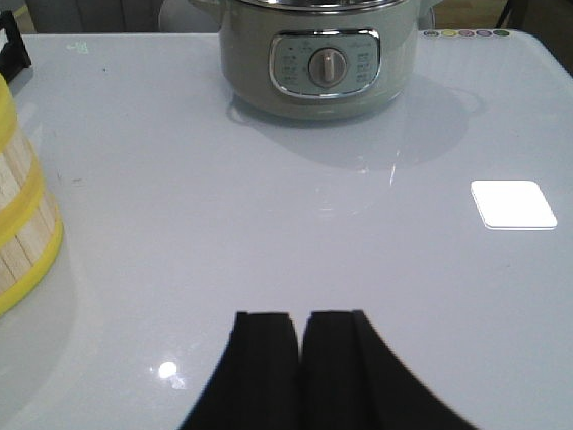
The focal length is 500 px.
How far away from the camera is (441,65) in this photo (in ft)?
2.360

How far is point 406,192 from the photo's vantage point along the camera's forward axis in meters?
0.501

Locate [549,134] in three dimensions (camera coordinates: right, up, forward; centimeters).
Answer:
(30.5, 9.4, 58.0)

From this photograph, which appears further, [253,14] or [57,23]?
[57,23]

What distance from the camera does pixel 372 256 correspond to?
43.3cm

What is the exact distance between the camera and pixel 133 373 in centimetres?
35.8

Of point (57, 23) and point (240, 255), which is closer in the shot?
point (240, 255)

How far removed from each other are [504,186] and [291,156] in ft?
0.736

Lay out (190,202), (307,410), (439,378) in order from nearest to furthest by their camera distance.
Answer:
(307,410)
(439,378)
(190,202)

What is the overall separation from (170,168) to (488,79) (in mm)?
447

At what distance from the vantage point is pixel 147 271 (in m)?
0.432

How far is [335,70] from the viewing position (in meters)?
0.528

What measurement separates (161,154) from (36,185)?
0.166 meters

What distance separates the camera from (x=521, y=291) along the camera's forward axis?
0.402 m

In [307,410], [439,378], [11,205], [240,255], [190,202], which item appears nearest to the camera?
[307,410]

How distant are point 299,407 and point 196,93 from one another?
62.7cm

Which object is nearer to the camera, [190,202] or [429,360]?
[429,360]

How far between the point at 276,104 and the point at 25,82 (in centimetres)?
37.3

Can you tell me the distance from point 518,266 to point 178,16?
2.281ft

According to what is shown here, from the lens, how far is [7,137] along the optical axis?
379 millimetres

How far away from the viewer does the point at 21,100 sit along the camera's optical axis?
66.4cm

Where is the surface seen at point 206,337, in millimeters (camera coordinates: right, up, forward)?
(-61, -92, 380)

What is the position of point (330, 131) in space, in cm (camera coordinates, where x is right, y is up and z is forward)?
(5.2, 10.0, 59.4)
